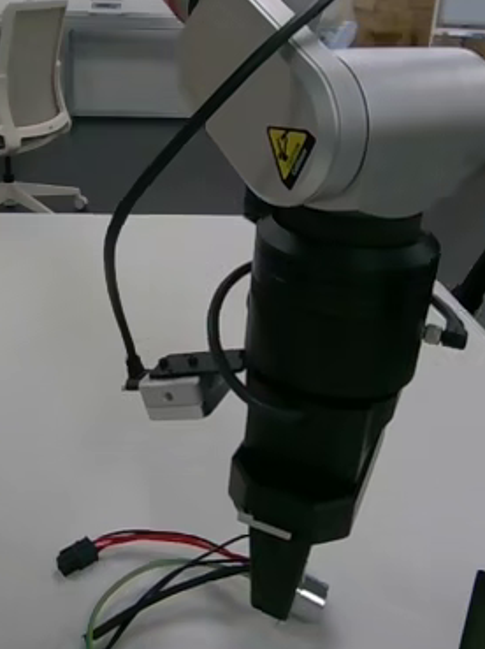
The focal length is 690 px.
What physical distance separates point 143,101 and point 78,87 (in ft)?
1.604

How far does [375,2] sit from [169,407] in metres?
5.130

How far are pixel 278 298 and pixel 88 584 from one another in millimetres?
247

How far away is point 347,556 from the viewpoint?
49.1 cm

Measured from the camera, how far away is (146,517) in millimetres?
502

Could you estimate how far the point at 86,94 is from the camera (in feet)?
16.004

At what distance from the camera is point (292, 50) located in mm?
261

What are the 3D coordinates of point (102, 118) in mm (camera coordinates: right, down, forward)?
(-1045, -1545, 5000)

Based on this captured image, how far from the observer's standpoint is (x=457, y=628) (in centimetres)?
44.9

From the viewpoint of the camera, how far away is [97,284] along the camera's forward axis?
32.90 inches

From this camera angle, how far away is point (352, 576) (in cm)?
47.6

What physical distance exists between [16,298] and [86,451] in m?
0.297

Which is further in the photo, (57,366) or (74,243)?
(74,243)

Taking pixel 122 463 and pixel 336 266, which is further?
pixel 122 463

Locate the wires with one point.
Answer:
(159, 567)

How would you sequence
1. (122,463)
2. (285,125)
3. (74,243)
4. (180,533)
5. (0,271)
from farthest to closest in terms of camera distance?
1. (74,243)
2. (0,271)
3. (122,463)
4. (180,533)
5. (285,125)

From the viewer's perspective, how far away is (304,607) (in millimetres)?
436

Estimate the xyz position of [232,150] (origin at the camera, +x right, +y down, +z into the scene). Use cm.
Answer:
(-0.4, -7.5, 29.4)
